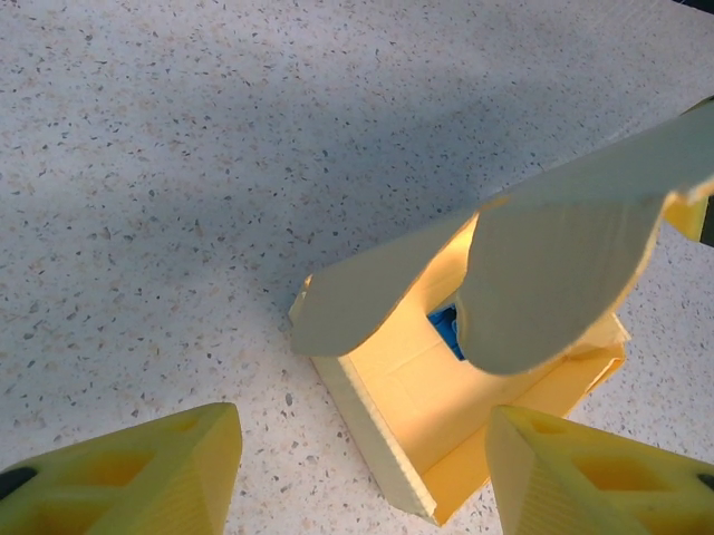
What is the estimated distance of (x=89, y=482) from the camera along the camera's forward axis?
0.066m

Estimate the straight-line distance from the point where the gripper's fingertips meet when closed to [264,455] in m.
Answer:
0.116

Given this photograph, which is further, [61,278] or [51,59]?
[51,59]

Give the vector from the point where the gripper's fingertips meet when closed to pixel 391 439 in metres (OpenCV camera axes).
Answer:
(0.012, 0.032, 0.074)

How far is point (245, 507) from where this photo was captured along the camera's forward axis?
7.10 inches

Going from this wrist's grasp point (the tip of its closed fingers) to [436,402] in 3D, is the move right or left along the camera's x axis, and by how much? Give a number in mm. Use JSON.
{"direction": "right", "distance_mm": 41}

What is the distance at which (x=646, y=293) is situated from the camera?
0.323 meters

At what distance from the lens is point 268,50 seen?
0.271m

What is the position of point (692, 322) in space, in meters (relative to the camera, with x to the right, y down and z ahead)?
(0.258, 0.043, 0.331)

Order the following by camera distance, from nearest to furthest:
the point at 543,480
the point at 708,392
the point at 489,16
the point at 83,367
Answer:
the point at 543,480 → the point at 83,367 → the point at 708,392 → the point at 489,16

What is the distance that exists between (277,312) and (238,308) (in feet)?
0.062

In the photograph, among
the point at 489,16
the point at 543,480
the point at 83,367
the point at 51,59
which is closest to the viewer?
the point at 543,480

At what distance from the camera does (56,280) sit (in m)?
0.184

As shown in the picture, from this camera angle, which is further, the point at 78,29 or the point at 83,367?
the point at 78,29

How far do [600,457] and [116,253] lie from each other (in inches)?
7.85

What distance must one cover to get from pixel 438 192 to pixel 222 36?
16.4 cm

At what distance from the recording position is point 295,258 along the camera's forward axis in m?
0.228

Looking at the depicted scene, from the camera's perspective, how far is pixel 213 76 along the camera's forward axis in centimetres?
24.9

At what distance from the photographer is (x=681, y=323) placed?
32.5 cm

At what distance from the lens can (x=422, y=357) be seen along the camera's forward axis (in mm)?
234

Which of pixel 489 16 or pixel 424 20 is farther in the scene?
pixel 489 16

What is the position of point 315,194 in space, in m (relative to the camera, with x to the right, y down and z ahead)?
(-0.024, -0.041, 0.247)

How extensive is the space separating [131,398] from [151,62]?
7.03 inches

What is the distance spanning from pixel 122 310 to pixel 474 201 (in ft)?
0.714

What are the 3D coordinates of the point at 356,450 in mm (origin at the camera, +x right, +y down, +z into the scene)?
(0, 87, 205)

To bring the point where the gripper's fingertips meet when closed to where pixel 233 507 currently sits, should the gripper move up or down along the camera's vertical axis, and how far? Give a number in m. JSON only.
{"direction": "down", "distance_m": 0.066}

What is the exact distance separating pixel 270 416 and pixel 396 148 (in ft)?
0.588
